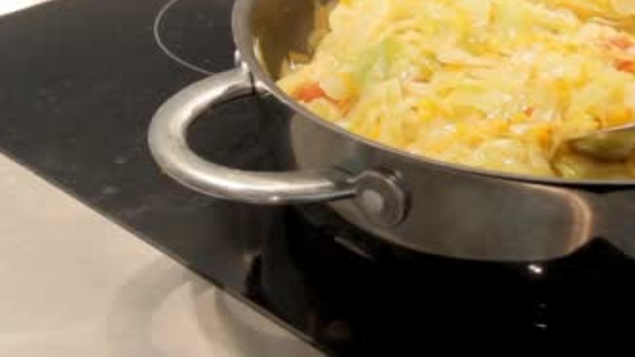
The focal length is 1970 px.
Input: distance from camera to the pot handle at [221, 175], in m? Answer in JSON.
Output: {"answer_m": 0.780}
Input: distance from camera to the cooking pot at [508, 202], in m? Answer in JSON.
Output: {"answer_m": 0.758}
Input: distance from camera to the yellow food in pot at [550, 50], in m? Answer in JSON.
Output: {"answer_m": 0.927}
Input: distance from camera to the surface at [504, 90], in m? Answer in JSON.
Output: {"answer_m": 0.882}
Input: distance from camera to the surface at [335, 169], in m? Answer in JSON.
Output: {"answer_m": 0.784}
